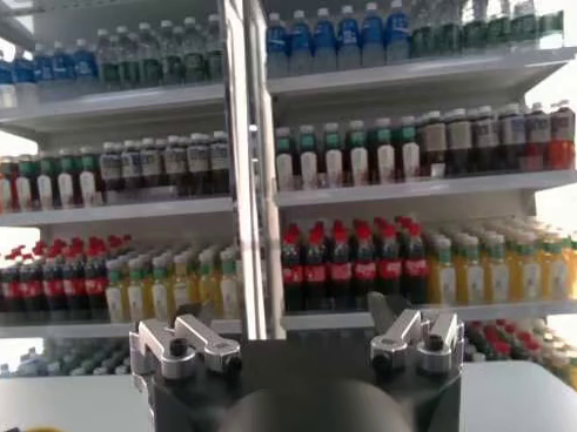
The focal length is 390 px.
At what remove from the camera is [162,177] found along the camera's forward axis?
120.9 cm

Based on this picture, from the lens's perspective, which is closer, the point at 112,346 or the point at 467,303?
the point at 467,303

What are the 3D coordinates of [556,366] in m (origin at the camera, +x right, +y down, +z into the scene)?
(0.733, 0.413, 1.062)

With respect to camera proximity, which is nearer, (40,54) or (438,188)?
(438,188)

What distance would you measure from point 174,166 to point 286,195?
1.192 ft

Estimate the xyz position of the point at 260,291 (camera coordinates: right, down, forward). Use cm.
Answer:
(-7.4, 19.9, 101.9)

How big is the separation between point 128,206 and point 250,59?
1.825 ft

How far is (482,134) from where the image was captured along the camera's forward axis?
1.100 meters

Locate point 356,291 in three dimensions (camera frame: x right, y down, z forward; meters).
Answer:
(0.196, 0.219, 1.125)

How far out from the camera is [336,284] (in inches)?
44.22

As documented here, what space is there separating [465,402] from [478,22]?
106.1cm

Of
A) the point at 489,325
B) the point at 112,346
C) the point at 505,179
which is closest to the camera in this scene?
the point at 505,179

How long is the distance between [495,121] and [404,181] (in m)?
0.295

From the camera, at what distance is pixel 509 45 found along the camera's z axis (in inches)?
44.61

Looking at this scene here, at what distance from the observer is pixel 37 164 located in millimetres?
1240

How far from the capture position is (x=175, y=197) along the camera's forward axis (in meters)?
1.203

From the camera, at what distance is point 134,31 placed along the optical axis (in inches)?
48.32

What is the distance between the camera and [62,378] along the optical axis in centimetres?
63.1

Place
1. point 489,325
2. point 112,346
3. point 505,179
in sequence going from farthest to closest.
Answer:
point 112,346, point 489,325, point 505,179

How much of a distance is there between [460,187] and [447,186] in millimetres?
35

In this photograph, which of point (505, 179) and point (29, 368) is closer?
point (505, 179)

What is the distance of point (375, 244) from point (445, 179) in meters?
0.268

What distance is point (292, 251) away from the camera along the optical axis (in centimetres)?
112.2
